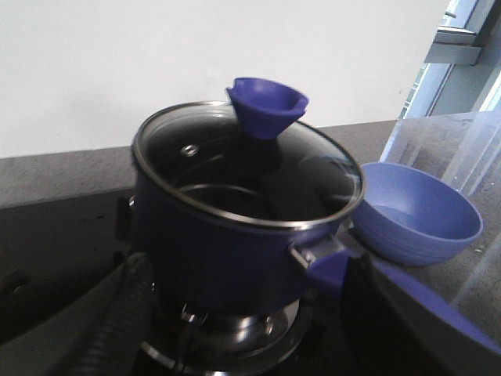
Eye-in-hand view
(1) How far forward until the jaws are level with the bowl near column 415, row 221?
(1) 49.7 cm
(2) 34.4 cm
Solution: (2)
(2) From the tips of the fingers, how far forward along the approach axis is the pot near column 232, row 187?
(1) 12.7 cm
(2) 4.6 cm
(3) 7.6 cm
(4) 2.8 cm
Solution: (1)
(3) Along the gripper's forward direction, how far do the fingertips have left to the steel-rimmed lid near column 209, row 156?
(1) 8.9 cm
(2) 5.1 cm
(3) 15.7 cm
(4) 2.9 cm
Solution: (3)
(4) What side-to-side motion aligns the claw with the pot near column 232, row 187? (Unit: cm)
Solution: left by 1.0 cm
(5) side-to-side offset of the bowl near column 415, row 221 from fingertips
(1) right by 21.6 cm
(2) left by 21.6 cm
Solution: (1)
(6) What's the left-right separation from the fingertips to the steel-rimmed lid near column 209, row 156?
(1) right by 2.6 cm
(2) left by 2.6 cm
Solution: (2)
